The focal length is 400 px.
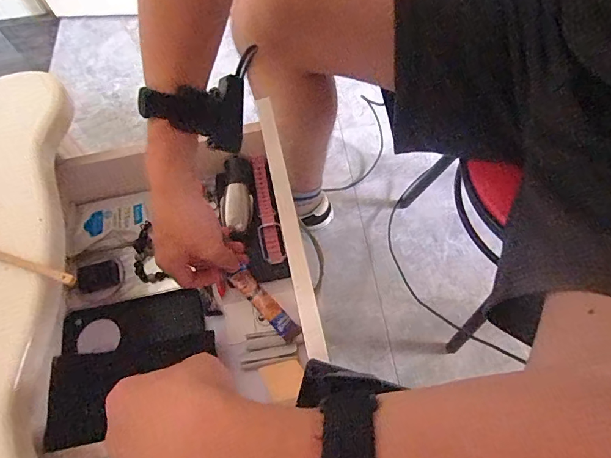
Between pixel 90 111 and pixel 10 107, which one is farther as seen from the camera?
pixel 90 111

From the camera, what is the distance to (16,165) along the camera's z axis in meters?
0.422

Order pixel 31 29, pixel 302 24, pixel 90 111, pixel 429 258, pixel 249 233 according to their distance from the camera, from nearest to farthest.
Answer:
pixel 302 24
pixel 249 233
pixel 429 258
pixel 90 111
pixel 31 29

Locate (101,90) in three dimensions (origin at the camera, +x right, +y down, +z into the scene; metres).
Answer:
(-0.589, -0.400, 1.166)

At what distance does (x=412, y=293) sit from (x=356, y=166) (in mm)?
335

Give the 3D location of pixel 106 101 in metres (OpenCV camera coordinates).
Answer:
(-0.564, -0.362, 1.145)

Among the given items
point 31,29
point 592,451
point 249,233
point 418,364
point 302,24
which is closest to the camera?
point 592,451

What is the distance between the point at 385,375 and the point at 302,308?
1.521ft

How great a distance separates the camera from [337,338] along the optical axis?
0.788 metres

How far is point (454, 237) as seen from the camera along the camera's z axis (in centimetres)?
88.4

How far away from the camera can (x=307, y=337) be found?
1.200 feet

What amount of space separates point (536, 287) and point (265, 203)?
0.321 m

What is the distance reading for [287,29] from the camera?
0.450 metres

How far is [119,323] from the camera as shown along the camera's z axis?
19.07 inches

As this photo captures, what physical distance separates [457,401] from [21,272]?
36.6cm

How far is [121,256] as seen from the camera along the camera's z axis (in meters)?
0.519

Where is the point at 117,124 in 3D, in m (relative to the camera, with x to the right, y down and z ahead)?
(-0.514, -0.287, 1.107)

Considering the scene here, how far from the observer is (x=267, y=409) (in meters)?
0.194

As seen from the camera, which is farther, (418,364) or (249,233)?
(418,364)

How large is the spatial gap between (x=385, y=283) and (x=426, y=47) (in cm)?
48.3

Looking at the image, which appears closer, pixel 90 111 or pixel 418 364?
pixel 418 364

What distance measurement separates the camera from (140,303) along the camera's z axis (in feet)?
1.619

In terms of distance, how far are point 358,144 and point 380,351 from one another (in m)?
0.503
